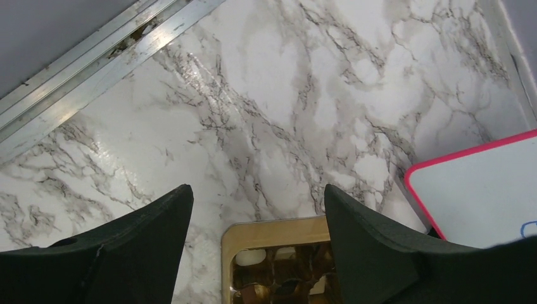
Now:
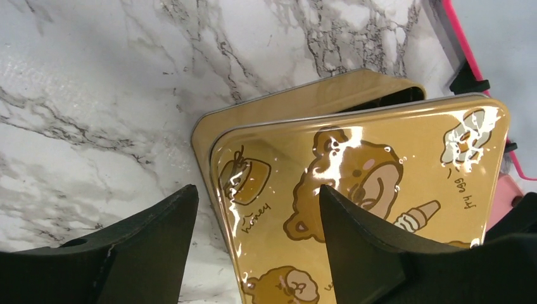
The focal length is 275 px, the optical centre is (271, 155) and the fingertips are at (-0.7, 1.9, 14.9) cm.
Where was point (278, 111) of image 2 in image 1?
[284, 231]
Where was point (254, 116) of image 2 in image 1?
[266, 232]
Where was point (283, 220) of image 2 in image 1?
out of view
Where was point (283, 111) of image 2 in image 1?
[287, 232]
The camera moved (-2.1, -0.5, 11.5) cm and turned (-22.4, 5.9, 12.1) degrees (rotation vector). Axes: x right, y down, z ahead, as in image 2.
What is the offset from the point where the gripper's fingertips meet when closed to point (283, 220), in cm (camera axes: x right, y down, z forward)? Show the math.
Same point in image 1: out of view, so can't triangulate
Depth by eye ~ 17.1 cm
Right of the camera = (x - centre x) * depth / focal length = (283 - 271) * 17.1 / 275 = 0.7 cm
Down from the camera = (y - centre y) * depth / focal length = (220 - 155) * 17.1 / 275 = 4.0 cm
Offset = (right, down, depth) - fingertips = (0.7, 4.0, 17.1) - (-0.7, 1.9, 14.9) = (1.4, 2.1, 2.2) cm
Between the fingers? no
